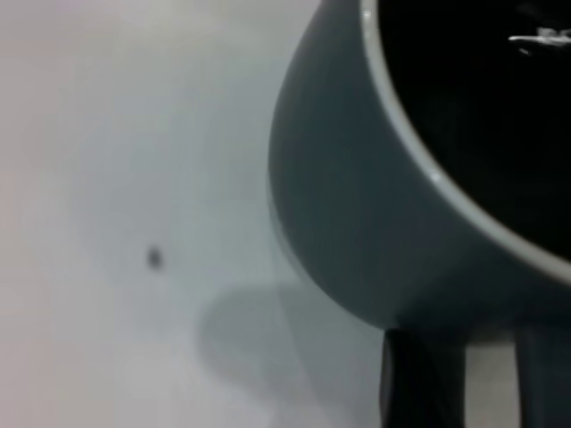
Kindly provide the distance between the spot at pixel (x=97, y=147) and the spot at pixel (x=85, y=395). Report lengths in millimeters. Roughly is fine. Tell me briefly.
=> Around 75 millimetres, point to point.
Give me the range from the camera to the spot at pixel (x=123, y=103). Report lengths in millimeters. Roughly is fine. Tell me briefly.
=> Close to 177 millimetres.
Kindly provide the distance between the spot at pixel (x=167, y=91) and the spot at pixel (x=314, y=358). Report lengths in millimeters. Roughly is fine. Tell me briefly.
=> approx 99 millimetres
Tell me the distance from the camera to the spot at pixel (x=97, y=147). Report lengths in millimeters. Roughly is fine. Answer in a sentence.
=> I'd estimate 173 millimetres.
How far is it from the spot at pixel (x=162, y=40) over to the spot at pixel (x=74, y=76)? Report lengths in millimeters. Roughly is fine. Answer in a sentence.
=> It comes to 31 millimetres.
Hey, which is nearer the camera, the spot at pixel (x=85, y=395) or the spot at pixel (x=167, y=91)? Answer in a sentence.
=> That would be the spot at pixel (x=85, y=395).
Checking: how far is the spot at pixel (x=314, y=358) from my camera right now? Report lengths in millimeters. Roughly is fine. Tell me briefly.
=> Looks like 167 millimetres.
